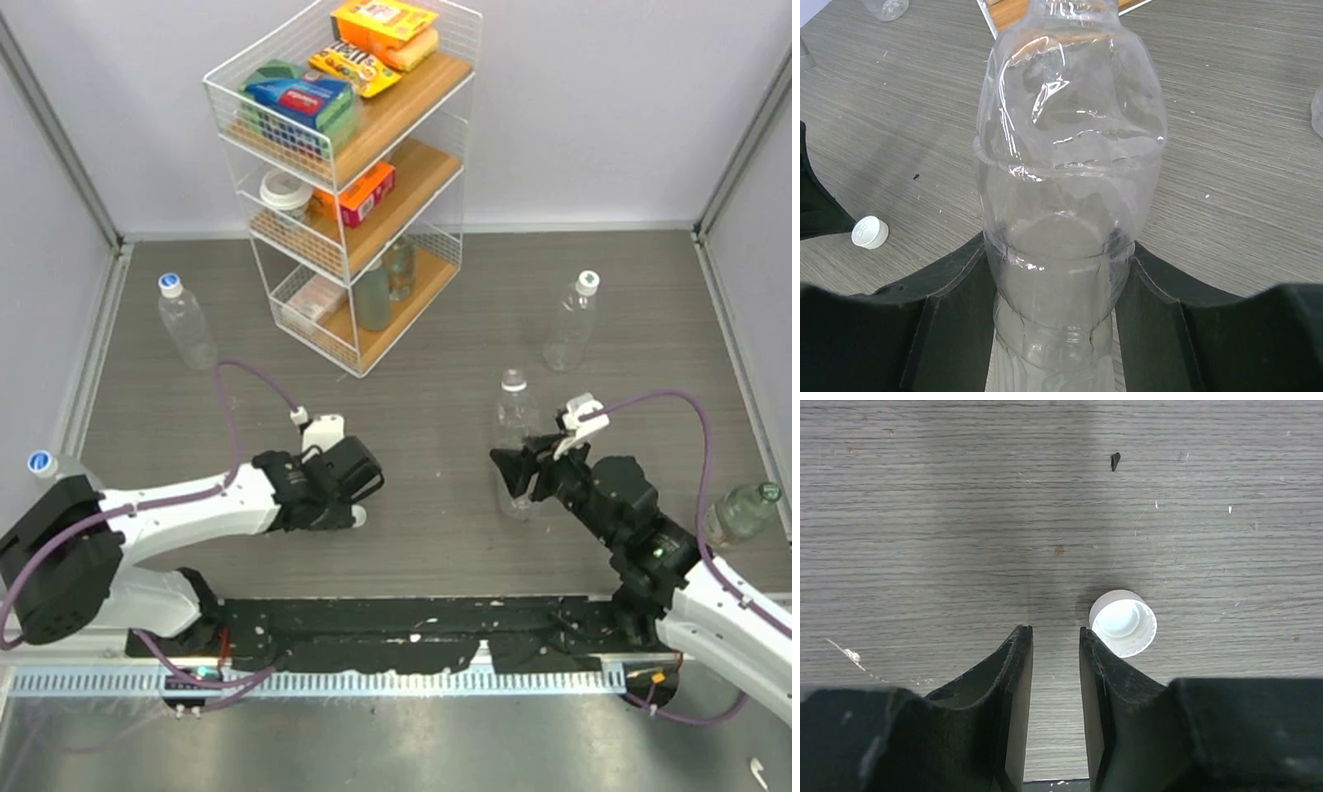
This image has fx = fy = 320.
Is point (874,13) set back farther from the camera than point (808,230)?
Yes
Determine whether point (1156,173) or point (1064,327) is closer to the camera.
Point (1064,327), I think.
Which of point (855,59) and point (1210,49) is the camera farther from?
That's point (855,59).
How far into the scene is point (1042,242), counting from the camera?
It's 10 cm away.
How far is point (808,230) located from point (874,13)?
It comes to 40 cm.
